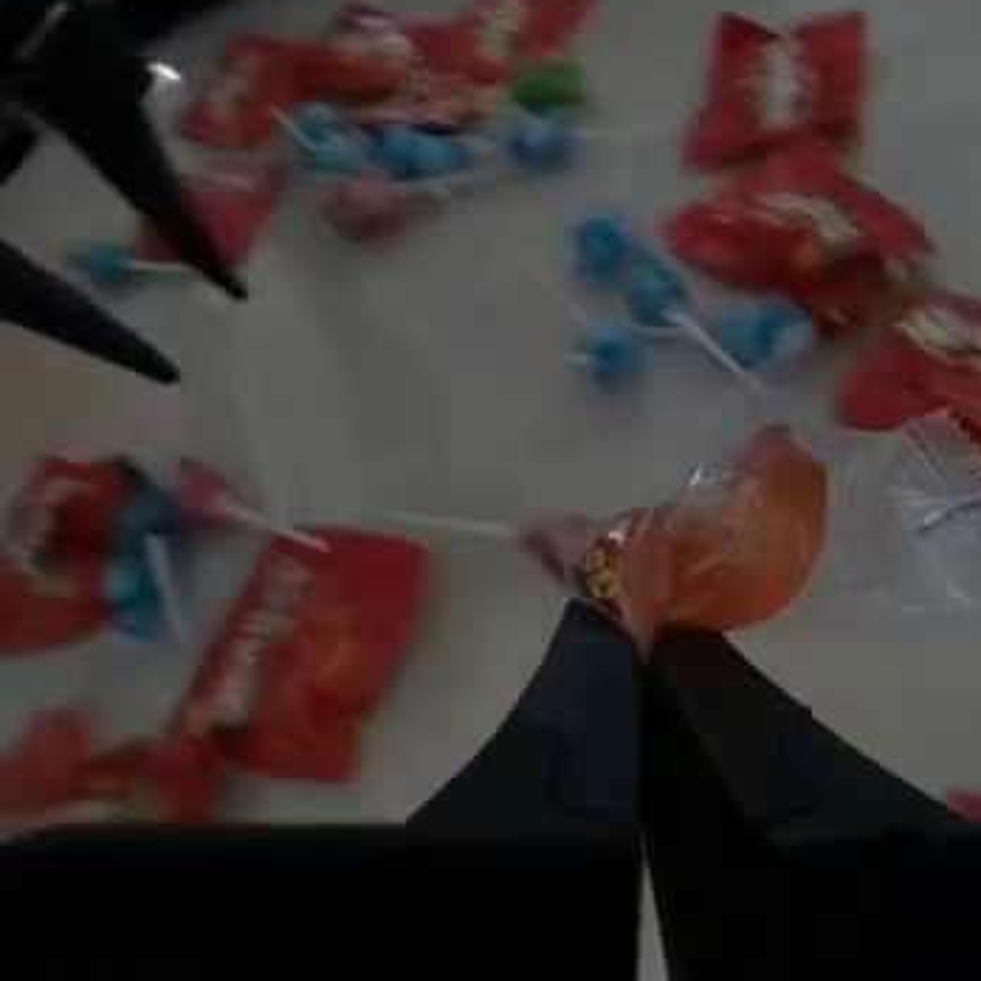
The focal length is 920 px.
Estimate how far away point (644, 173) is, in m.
0.393
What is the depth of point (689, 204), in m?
0.376
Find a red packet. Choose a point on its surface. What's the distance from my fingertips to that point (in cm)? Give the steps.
Where the fingertips would meet: pixel (638, 635), depth ≈ 10.9 cm
Red packet: pixel (782, 77), depth ≈ 38.3 cm
Ahead = object depth - fingertip depth = 38.3 - 10.9 = 27.4 cm
Right of the fingertips ≈ 8.7 cm
Down from the fingertips ≈ -18.7 cm
Total distance = sqrt(ahead^2 + right^2 + down^2) = sqrt(27.4^2 + 8.7^2 + (-18.7)^2) = 34.3 cm
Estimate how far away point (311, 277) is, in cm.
41.0
